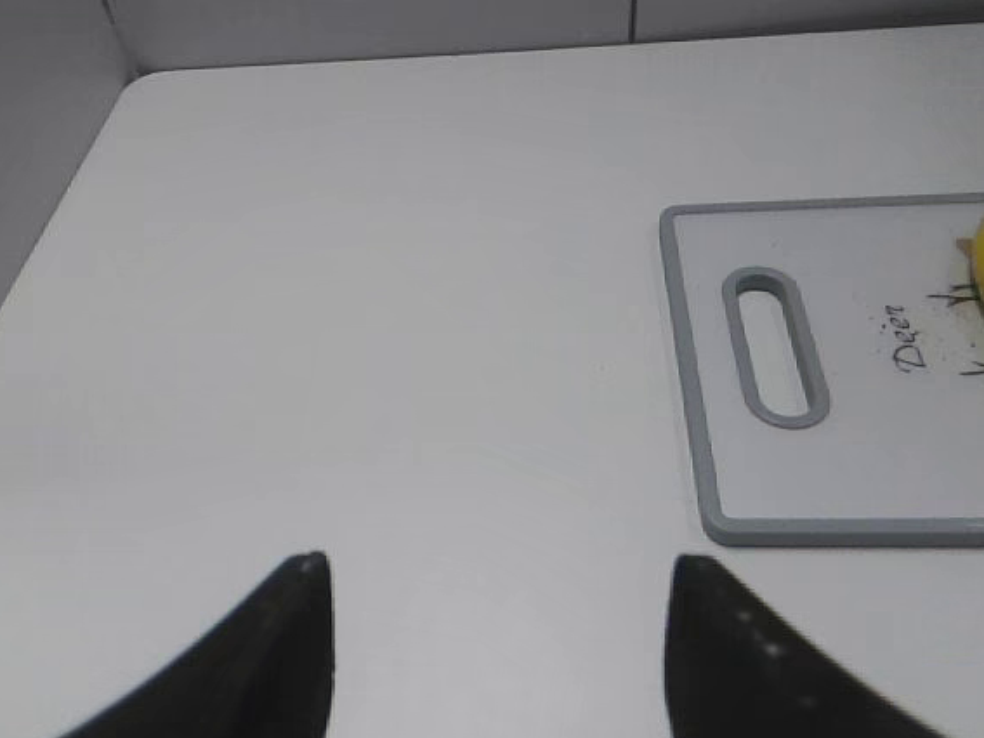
I need to line up with the board at column 684, row 381. How far sideways in millimeters?
97mm right

What's the range from the camera to the board at column 684, row 381 in millimeters?
about 426mm

